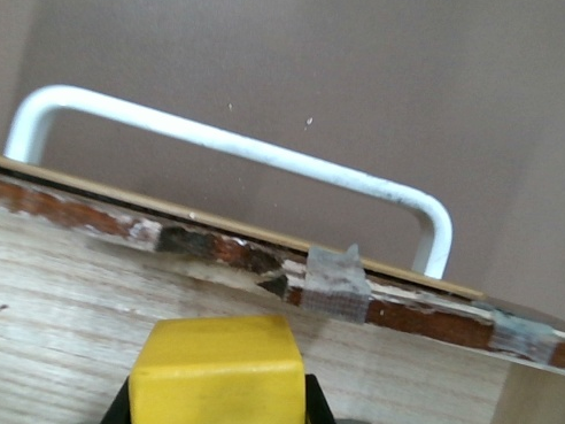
A string stretched from the spot at x=466, y=63 to the yellow block at x=216, y=408 would measure 291 mm.
The image puts the handle at x=227, y=145 at a depth of 159 mm.
Weighing the spot at x=447, y=161 against the yellow block at x=216, y=408 for camera distance, the nearer is the yellow block at x=216, y=408.
The distance of the spot at x=100, y=214 from the handle at x=227, y=145 is about 56 mm.
